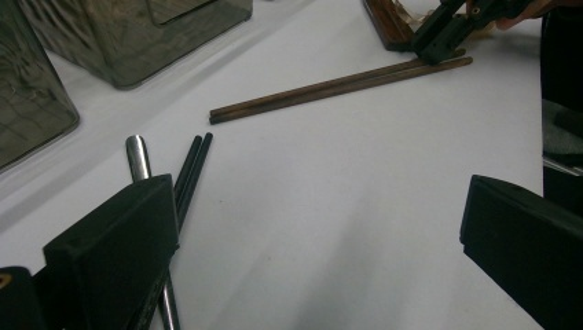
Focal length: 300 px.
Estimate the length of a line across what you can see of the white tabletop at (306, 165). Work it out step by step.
True span ≈ 31.8 cm
Edges: (17, 165), (541, 165)
Span in pixels = 541 - 17 = 524 px
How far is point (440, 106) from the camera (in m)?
0.231
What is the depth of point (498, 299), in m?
0.142
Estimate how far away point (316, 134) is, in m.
0.196
